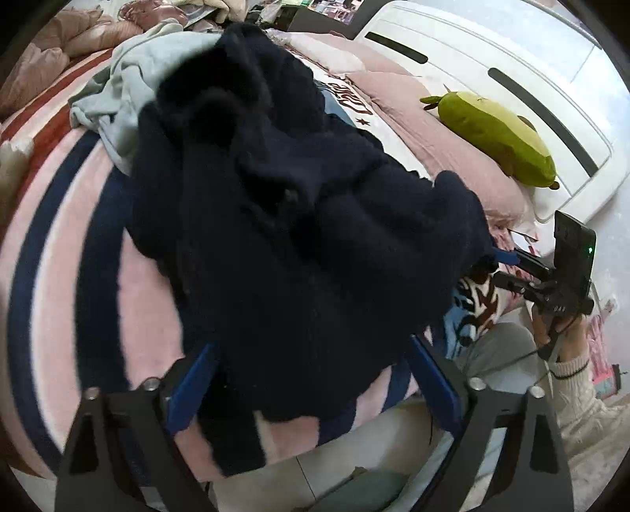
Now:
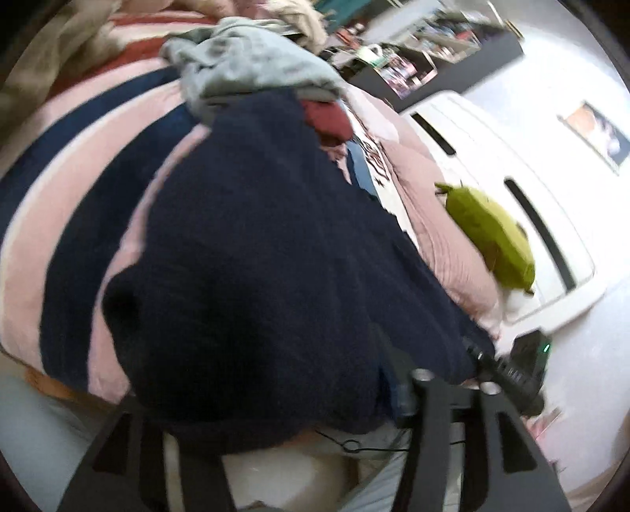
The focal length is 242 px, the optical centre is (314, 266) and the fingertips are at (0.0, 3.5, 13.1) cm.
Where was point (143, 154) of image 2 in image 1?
[98, 263]
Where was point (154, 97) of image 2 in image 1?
[83, 180]
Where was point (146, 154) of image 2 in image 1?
[100, 260]
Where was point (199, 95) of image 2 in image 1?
[120, 152]
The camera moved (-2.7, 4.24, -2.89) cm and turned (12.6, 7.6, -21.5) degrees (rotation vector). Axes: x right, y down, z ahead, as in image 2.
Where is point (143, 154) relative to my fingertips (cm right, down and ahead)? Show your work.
Match in image 1: (98, 263)
Lens distortion: too large to triangulate
Depth by eye ≈ 12.0 cm
Right of the camera ≈ -11.5 cm
Down from the camera ≈ -7.5 cm
Offset = (right, down, depth) − fingertips = (-11.5, -7.5, 12.0) − (0.0, 3.5, 13.1) = (-11.5, -11.0, -1.1) cm
If I closed now, would that point be between the fingertips? no
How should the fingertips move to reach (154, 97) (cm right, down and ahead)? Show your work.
Match in image 1: (83, 180)
Lens distortion: too large to triangulate
Depth by eye ≈ 14.6 cm
Right of the camera ≈ -14.9 cm
Down from the camera ≈ -15.7 cm
Offset = (right, down, depth) − fingertips = (-14.9, -15.7, 14.6) − (0.0, 3.5, 13.1) = (-14.9, -19.2, 1.5) cm
If I closed now, would that point be between the fingertips? no
